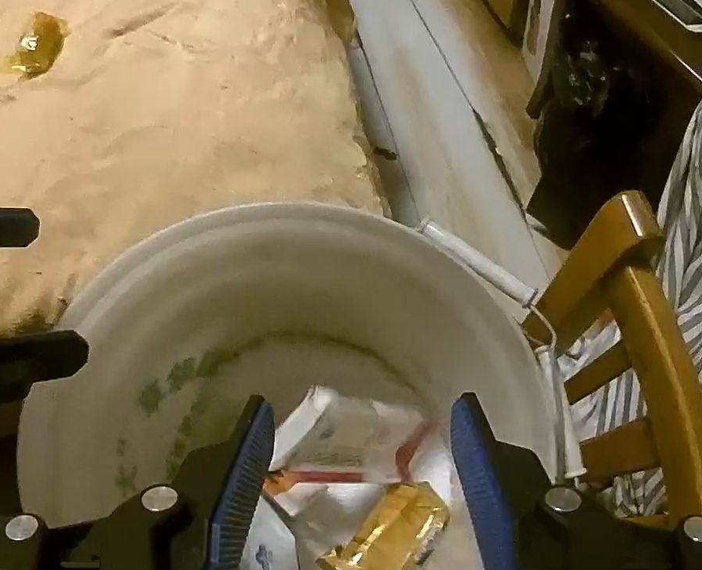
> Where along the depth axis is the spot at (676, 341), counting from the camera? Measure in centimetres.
23 cm.
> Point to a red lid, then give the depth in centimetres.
Not visible.
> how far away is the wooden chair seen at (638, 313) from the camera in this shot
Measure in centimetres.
25 cm.
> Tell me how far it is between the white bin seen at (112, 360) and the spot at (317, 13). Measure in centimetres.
36 cm.
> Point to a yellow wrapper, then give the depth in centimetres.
(38, 50), 41 cm
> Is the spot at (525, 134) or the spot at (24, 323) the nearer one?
The spot at (24, 323).
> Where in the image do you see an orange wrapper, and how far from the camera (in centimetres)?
(387, 541), 34 cm
